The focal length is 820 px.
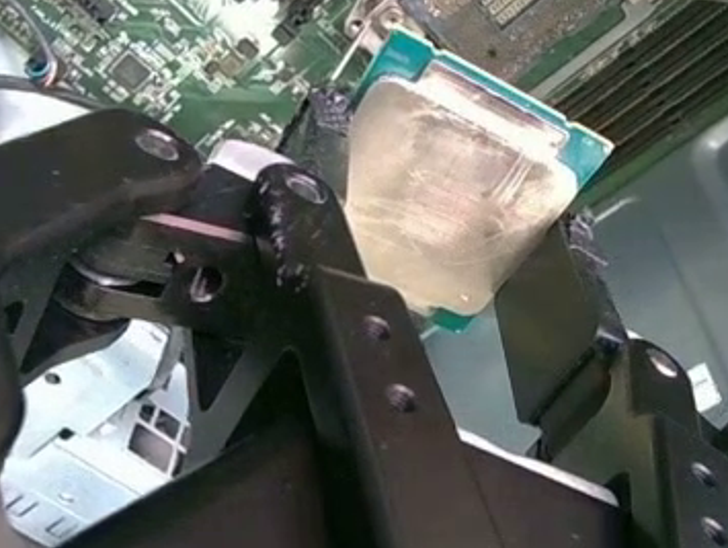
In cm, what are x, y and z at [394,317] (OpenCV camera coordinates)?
(0.3, 0.5, 9.1)

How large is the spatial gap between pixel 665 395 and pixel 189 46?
23.3cm

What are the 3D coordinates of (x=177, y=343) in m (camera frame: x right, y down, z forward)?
(-0.067, 0.025, 0.297)

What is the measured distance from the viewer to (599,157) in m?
0.142

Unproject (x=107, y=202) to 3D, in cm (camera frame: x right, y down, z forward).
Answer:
(-2.8, -0.8, 9.1)

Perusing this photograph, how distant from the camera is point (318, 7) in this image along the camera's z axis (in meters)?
0.283

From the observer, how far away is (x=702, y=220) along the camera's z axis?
280mm

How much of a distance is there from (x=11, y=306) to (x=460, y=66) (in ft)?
0.269

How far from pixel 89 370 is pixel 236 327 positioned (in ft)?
0.616

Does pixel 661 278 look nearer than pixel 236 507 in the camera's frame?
No

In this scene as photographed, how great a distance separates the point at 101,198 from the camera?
90 millimetres

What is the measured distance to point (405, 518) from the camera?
66 millimetres

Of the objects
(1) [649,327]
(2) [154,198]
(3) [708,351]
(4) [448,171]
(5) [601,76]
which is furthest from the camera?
(5) [601,76]

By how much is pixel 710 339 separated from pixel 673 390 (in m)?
0.146

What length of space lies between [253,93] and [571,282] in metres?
0.196

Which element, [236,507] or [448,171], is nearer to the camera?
[236,507]

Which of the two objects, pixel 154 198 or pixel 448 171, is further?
pixel 448 171

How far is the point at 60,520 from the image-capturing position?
0.332 meters

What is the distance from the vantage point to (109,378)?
0.283m

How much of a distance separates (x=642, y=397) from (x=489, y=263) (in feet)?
0.167

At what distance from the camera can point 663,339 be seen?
26.0 cm

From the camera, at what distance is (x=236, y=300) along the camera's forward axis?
0.110 m

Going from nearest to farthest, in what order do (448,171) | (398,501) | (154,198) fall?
(398,501) → (154,198) → (448,171)
